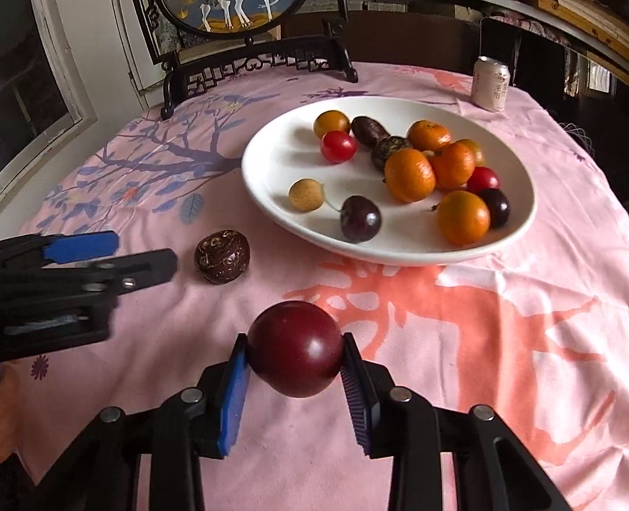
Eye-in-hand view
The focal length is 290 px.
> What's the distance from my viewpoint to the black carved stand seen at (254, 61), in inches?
19 in
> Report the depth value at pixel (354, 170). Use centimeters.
25 cm
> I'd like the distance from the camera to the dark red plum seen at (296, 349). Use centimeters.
10 cm
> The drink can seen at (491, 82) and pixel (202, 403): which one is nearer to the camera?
Pixel (202, 403)
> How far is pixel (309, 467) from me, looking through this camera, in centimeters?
11 cm
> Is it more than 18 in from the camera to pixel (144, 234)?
No
